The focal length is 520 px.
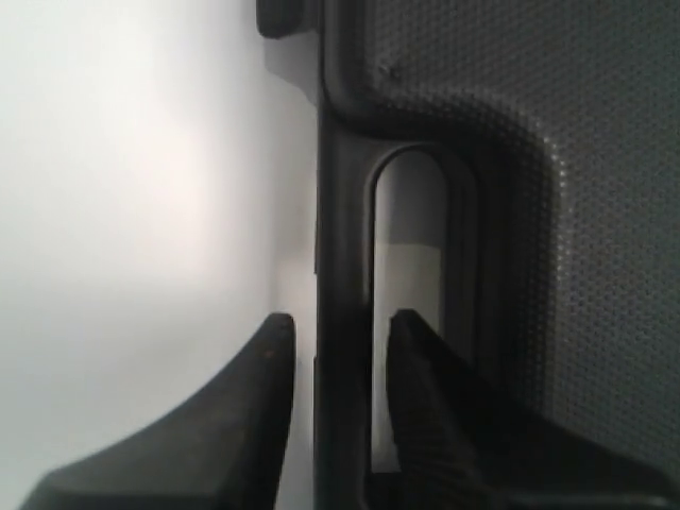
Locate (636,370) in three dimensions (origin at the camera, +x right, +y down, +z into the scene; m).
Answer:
(0.064, 0.030, 0.113)

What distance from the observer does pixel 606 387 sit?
113mm

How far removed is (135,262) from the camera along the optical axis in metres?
0.167

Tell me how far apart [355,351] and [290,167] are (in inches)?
2.66

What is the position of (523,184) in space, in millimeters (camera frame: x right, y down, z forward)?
(39, -10, 111)

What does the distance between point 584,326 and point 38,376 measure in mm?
159

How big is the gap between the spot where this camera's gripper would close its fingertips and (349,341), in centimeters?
0.8

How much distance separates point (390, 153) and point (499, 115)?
0.026 metres

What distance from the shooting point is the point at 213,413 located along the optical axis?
7.2 cm

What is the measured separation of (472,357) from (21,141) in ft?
0.482

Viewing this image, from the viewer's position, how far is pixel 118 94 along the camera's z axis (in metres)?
0.163

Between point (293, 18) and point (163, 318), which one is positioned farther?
point (163, 318)

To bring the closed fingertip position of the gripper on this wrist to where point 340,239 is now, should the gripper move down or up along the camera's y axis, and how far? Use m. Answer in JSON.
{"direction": "up", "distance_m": 0.030}

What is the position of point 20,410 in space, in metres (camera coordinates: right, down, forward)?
(-0.101, 0.057, 0.168)

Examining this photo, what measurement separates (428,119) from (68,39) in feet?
0.391

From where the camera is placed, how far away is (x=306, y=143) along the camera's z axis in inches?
6.60

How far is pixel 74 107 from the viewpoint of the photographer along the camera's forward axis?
0.533ft

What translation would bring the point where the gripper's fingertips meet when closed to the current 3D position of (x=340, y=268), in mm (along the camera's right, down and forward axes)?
(-1, -23, 4)

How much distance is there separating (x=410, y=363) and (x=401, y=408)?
13 millimetres

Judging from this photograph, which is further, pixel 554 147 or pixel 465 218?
pixel 465 218

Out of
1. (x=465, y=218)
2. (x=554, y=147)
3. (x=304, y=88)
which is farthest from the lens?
(x=304, y=88)

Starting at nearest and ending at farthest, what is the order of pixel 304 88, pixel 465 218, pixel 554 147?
1. pixel 554 147
2. pixel 465 218
3. pixel 304 88

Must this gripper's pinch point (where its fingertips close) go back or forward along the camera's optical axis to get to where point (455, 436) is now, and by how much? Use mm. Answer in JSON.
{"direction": "back", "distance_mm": 48}

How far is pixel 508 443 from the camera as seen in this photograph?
2.60 inches

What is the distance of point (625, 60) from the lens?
10.8cm

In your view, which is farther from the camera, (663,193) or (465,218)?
(465,218)

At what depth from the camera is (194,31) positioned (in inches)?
6.42
